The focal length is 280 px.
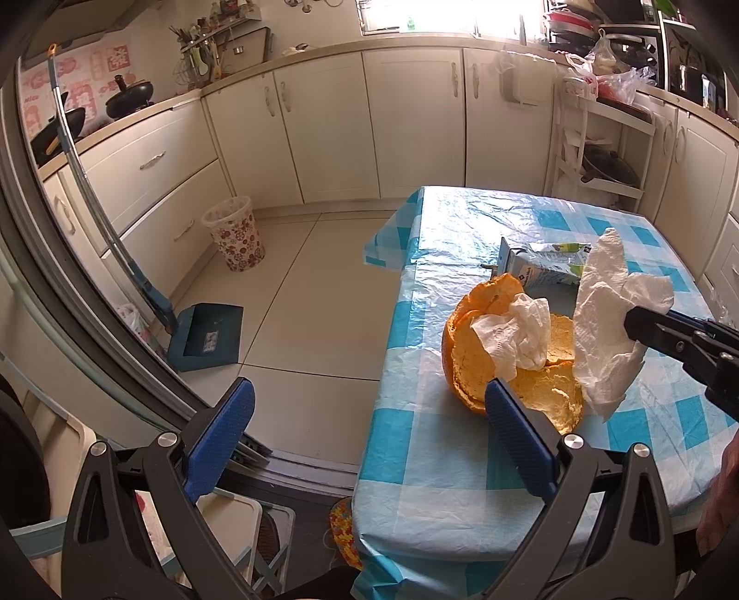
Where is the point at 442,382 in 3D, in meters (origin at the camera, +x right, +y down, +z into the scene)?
(0.058, 0.065, 0.212)

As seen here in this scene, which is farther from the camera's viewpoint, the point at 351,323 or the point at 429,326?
the point at 351,323

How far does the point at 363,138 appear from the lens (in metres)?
1.023

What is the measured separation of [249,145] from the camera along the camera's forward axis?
108.4cm

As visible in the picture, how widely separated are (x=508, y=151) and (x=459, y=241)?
902mm

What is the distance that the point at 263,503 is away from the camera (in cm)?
49.4

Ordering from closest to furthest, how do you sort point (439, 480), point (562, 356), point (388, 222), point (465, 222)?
point (439, 480) → point (562, 356) → point (465, 222) → point (388, 222)

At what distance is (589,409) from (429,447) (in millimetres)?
141

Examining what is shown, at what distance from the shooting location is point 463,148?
0.974 metres

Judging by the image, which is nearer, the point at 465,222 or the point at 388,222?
the point at 465,222

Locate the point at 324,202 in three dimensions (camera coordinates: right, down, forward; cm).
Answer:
(-20.3, -45.8, 127.5)

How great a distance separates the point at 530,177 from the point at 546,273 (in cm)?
103.0

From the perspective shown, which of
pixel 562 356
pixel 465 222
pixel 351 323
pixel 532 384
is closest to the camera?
pixel 532 384

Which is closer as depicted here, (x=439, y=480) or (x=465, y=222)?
(x=439, y=480)

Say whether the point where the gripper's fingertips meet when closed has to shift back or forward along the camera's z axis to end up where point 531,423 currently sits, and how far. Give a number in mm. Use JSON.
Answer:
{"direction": "back", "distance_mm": 57}

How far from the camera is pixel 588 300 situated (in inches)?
4.59

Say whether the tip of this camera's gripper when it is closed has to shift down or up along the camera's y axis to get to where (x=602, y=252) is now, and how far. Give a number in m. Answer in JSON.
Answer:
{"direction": "up", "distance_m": 0.062}

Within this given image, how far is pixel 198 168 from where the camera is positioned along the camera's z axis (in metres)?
1.013

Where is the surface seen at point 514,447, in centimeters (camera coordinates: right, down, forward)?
(5.1, 5.1, 7.9)

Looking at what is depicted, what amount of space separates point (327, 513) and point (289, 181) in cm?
127.4

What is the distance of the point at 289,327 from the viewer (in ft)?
2.833

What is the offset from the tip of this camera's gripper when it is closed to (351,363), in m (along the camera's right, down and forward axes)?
(-0.044, 0.135, 0.626)

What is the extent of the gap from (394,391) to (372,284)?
76.0 cm

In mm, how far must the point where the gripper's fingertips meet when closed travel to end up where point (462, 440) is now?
103

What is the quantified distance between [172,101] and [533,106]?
1.428m

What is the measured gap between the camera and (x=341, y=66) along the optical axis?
805 millimetres

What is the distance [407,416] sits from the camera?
0.642 feet
